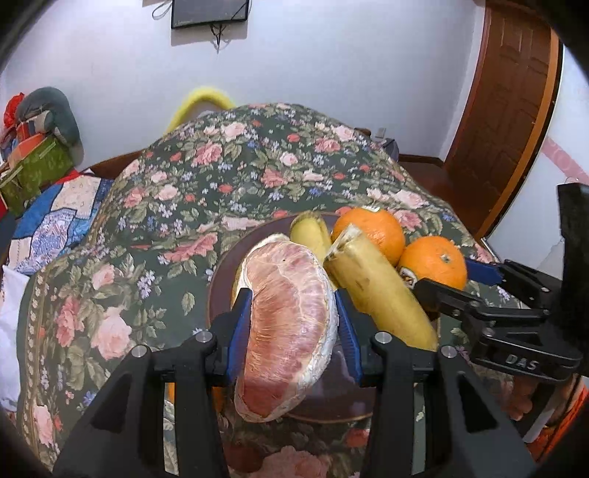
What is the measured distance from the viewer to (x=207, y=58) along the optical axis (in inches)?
34.21

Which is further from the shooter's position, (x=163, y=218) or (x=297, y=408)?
(x=163, y=218)

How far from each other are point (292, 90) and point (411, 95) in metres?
0.95

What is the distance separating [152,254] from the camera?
0.20 meters

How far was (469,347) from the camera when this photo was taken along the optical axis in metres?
0.15

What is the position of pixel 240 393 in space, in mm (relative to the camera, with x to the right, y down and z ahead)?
(-26, 75, 88)

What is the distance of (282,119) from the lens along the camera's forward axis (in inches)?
19.03

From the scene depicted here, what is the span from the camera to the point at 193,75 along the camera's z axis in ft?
3.00

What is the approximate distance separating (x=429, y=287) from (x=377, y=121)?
1.71 meters

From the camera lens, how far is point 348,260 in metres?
0.14

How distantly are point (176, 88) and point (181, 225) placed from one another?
45.23 inches

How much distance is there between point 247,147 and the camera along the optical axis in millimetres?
406

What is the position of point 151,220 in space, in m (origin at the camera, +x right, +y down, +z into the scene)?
(-0.216, -0.025, 0.290)

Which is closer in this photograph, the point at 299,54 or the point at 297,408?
the point at 297,408

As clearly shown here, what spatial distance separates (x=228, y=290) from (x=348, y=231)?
10.2 centimetres

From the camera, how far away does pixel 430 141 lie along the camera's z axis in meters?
1.74

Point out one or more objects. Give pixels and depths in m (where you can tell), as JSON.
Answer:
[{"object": "brown door", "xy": [512, 117]}, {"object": "dark round plate", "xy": [221, 279], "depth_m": 0.175}, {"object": "glossy orange", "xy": [371, 231]}]

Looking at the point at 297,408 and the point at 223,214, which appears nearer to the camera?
the point at 297,408
